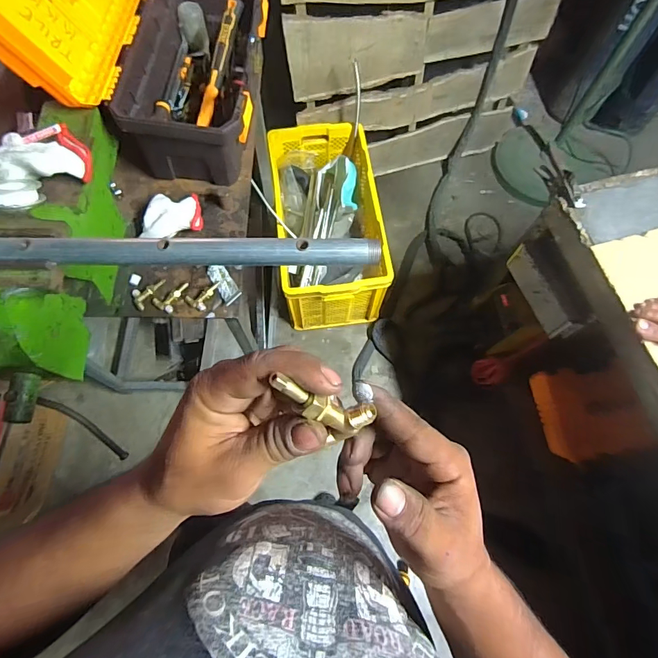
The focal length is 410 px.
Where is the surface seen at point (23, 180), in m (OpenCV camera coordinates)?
(-0.420, -0.203, 0.559)

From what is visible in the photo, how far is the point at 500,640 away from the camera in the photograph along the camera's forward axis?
0.899 feet

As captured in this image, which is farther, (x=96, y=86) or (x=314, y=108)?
(x=314, y=108)

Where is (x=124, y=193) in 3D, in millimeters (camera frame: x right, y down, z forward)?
(-396, -262, 790)

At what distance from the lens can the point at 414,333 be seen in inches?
59.15

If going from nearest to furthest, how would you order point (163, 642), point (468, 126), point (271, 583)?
1. point (163, 642)
2. point (271, 583)
3. point (468, 126)

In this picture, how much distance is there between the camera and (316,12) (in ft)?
3.913

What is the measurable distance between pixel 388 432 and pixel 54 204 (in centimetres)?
58.1

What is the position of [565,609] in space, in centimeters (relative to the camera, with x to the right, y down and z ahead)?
(68.8, 81.5, 118.6)

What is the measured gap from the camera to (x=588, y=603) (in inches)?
44.31

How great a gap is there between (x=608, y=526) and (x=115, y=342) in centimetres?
167.4

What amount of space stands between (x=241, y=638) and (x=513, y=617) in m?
0.181

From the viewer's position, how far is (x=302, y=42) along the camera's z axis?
4.077ft

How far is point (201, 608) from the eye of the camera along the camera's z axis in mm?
248

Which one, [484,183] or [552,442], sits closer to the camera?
[552,442]

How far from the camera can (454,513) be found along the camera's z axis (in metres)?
0.236

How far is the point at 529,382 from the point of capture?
1255 millimetres

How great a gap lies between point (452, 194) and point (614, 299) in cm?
117.7

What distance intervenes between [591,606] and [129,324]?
1.648 meters

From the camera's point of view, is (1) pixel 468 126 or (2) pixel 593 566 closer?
(2) pixel 593 566

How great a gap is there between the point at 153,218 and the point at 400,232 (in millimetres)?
1184

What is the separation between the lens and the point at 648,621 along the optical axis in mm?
1069

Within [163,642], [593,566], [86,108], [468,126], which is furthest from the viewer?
[468,126]
